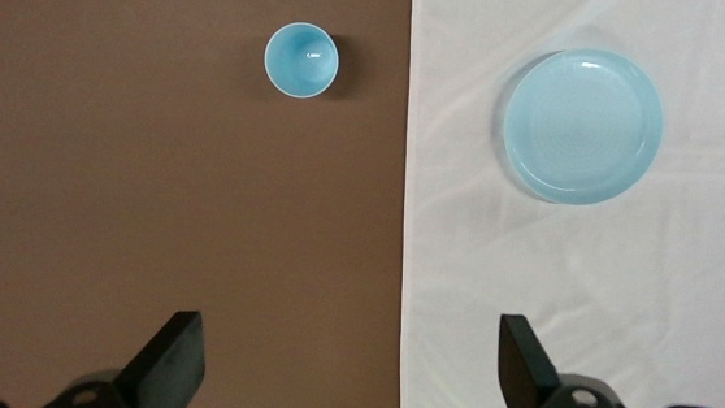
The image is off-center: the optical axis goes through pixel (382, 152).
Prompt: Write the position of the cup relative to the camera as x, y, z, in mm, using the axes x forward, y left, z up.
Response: [598, 95, 109]

